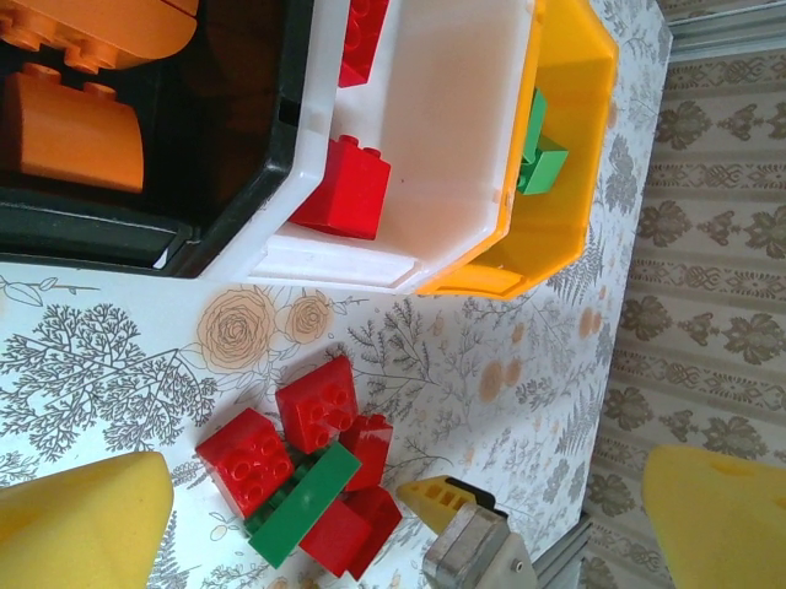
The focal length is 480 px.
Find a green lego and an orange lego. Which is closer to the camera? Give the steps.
Green lego: at (285, 518), depth ≈ 23.3 cm
Orange lego: at (64, 134), depth ≈ 13.6 cm
Comparison: 13.6 < 23.3
Closer: orange lego
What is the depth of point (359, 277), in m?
0.23
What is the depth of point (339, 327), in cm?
27.4
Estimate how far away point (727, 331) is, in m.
0.64
